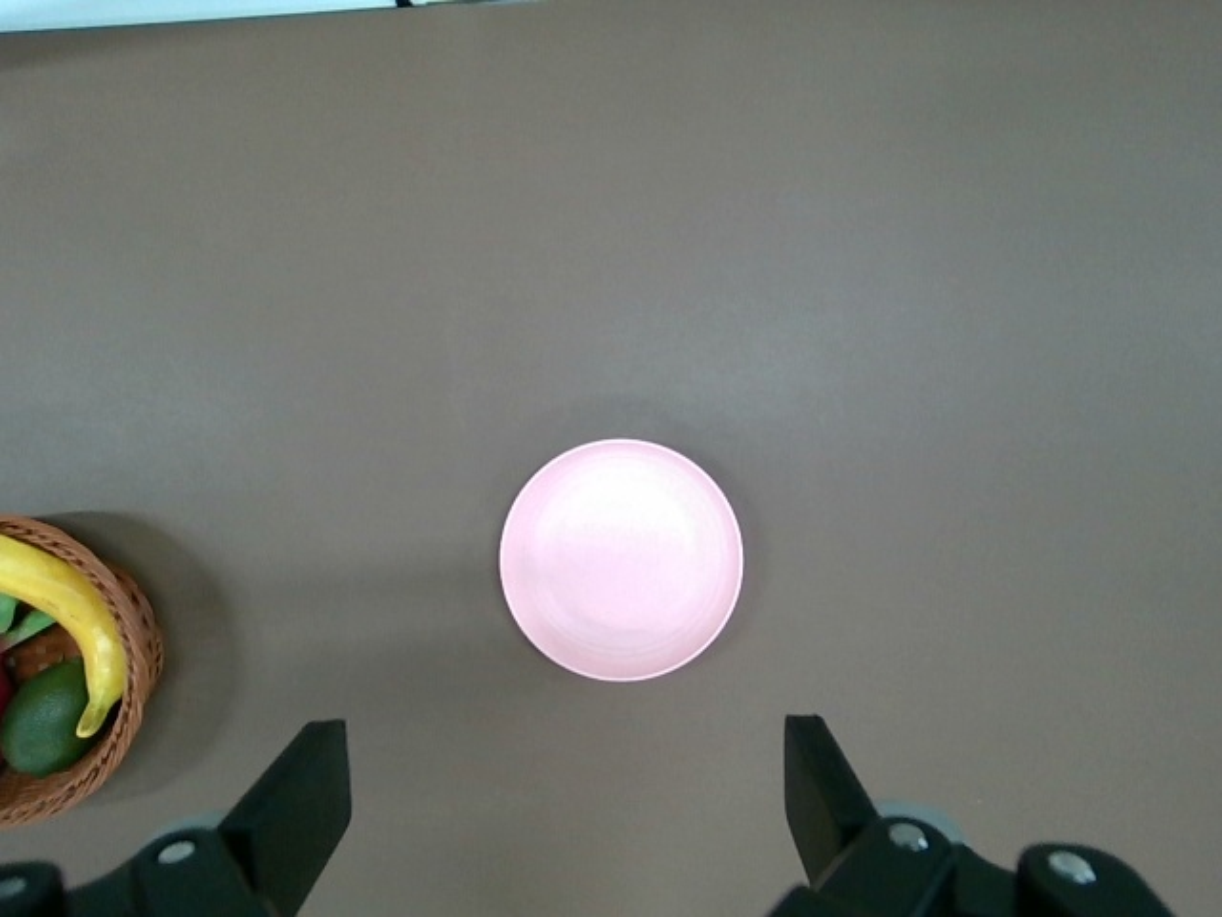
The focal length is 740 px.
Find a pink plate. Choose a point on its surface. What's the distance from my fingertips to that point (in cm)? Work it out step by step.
Where the fingertips would meet: at (567, 730), depth ≈ 16.4 cm
Pink plate: at (621, 558), depth ≈ 61.1 cm
Ahead = object depth − fingertip depth = 61.1 − 16.4 = 44.7 cm
Right of the fingertips ≈ 1.5 cm
Down from the fingertips ≈ 2.0 cm
Straight-line distance = √(ahead² + right² + down²) = √(44.7² + 1.5² + 2.0²) = 44.8 cm
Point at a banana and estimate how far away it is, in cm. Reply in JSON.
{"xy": [100, 652], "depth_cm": 57.0}
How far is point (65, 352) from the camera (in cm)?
62.6
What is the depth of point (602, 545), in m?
0.611
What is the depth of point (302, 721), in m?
0.631
